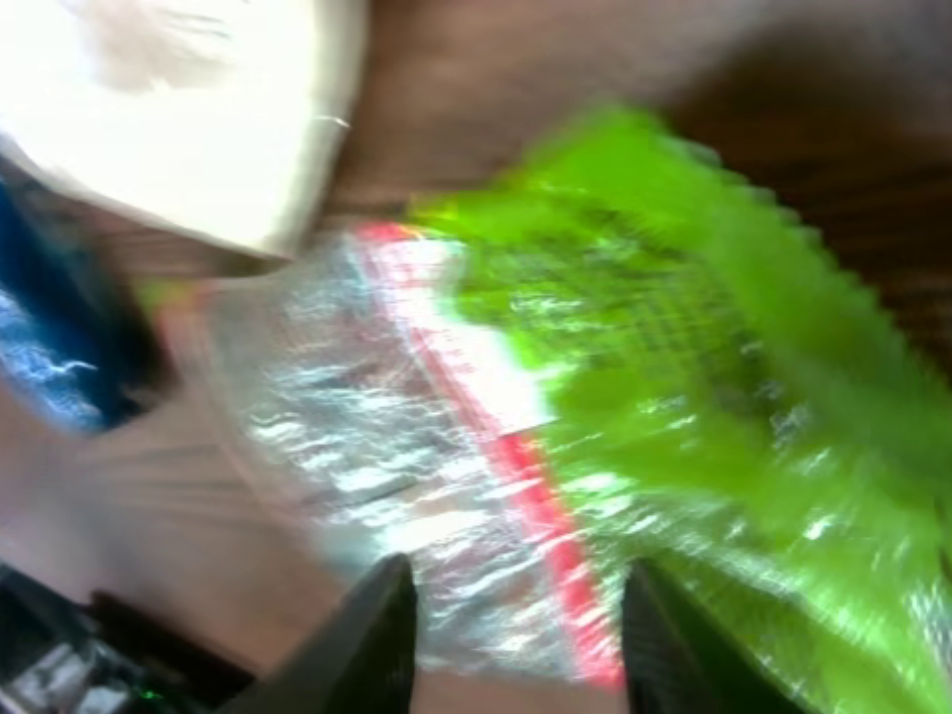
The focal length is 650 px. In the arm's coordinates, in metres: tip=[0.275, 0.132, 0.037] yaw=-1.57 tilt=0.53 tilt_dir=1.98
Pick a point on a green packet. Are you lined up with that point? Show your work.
Green packet: at (726, 473)
Spot straight below the gripper: (633, 398)
Gap right in the image ≈ 0.022 m
Gap up in the image ≈ 0.008 m (measured in the arm's xy plane; from this camera angle, the point appears below the landing spot)
Image right, in the arm's axes = (cos(yaw), sin(yaw)) = (cos(-1.57), sin(-1.57)) = (0.001, -1.000)
Image up, in the arm's axes = (-sin(yaw), cos(yaw)) = (1.000, 0.001)
Move = gap right × image right + gap up × image up = 0.022 × (0.001, -1.000) + 0.008 × (1.000, 0.001) = (0.008, -0.022) m
New position = tip + move = (0.275, 0.132) + (0.008, -0.022) = (0.283, 0.110) m
Distance to move = √(0.008² + (-0.022)²) = 0.023 m
Lined up (within 0.02 m)? 0.023 ≥ 0.02, so no
